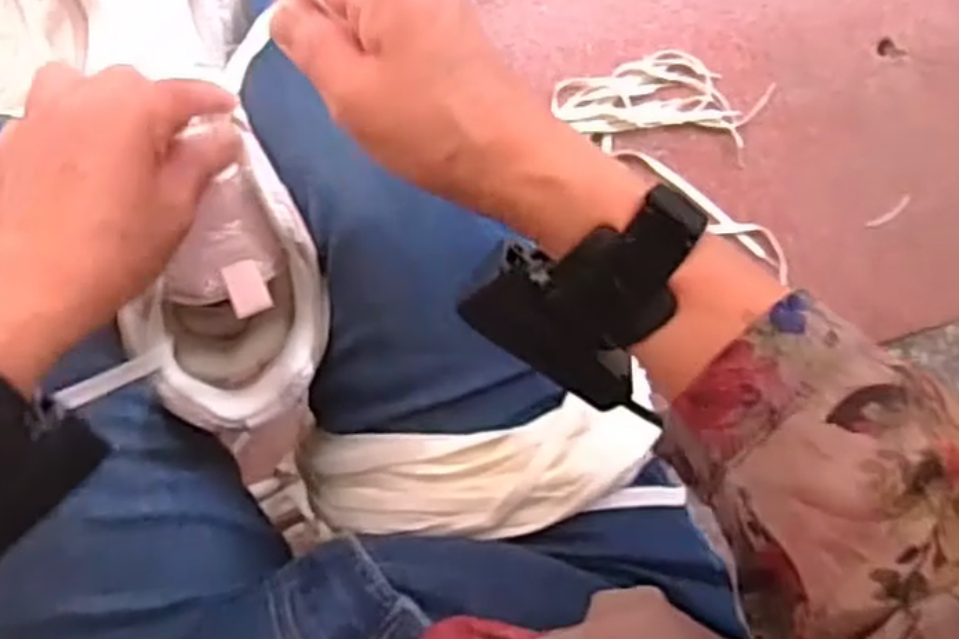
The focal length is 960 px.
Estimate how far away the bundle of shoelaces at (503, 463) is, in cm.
44.9
